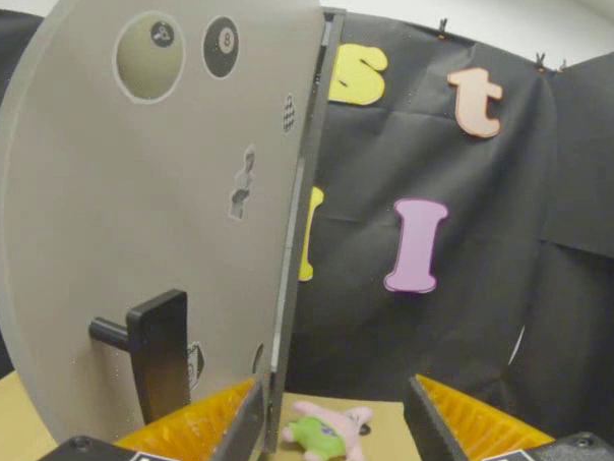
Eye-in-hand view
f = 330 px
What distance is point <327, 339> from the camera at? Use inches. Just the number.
37
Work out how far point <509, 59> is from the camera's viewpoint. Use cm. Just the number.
78
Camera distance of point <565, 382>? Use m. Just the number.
0.60
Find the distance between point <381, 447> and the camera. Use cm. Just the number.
66
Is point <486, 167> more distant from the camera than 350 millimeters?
yes
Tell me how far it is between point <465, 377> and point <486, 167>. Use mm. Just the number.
744
